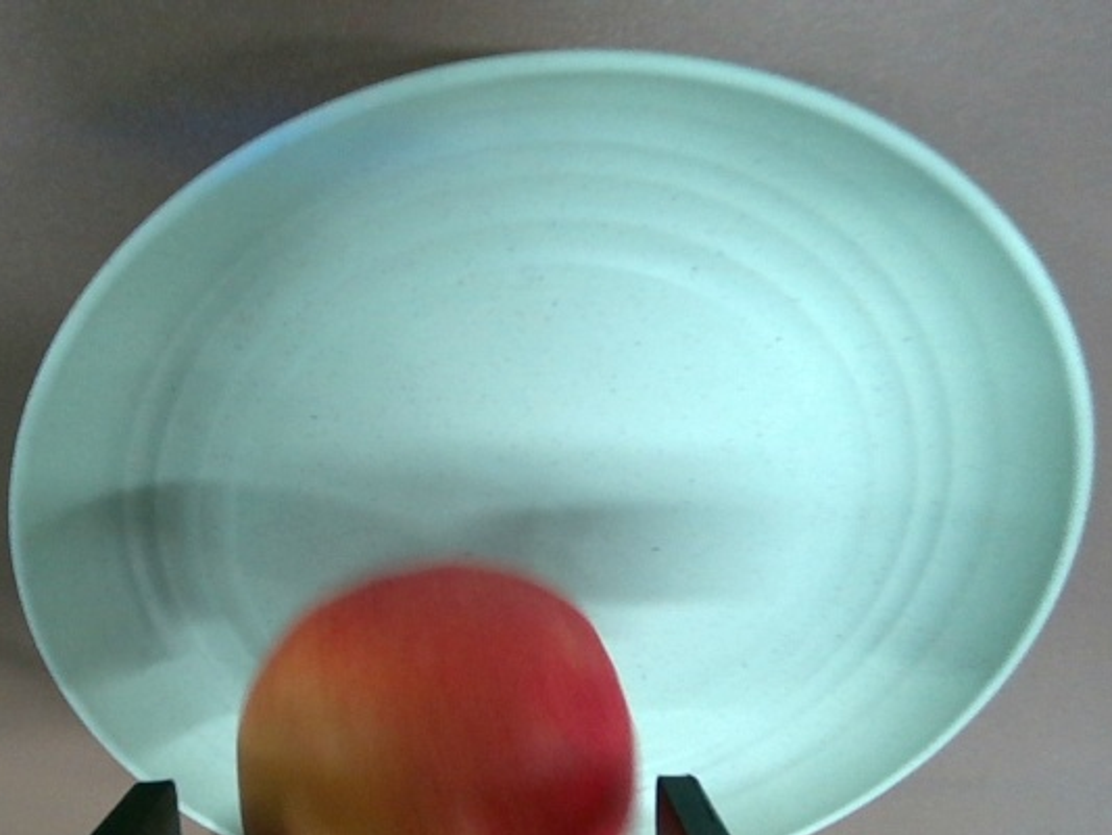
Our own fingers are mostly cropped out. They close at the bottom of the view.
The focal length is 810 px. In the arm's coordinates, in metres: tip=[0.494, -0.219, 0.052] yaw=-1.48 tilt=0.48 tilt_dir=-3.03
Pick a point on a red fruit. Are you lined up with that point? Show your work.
Red fruit: at (437, 740)
Spot straight below the gripper: (419, 798)
Error right in the image ≈ 0.004 m
Error up in the image ≈ 0.026 m
Image right, in the arm's axes = (cos(yaw), sin(yaw)) = (cos(-1.48), sin(-1.48)) = (0.091, -0.996)
Image up, in the arm's axes = (-sin(yaw), cos(yaw)) = (0.996, 0.091)
Move = error right × image right + error up × image up = 0.004 × (0.091, -0.996) + 0.026 × (0.996, 0.091) = (0.026, -0.002) m
Goal = tip + move = (0.494, -0.219) + (0.026, -0.002) = (0.520, -0.221) m
Length of the move = √(0.026² + (-0.002)²) = 0.026 m
Lined up (within 0.02 m)? 0.026 ≥ 0.02, so no
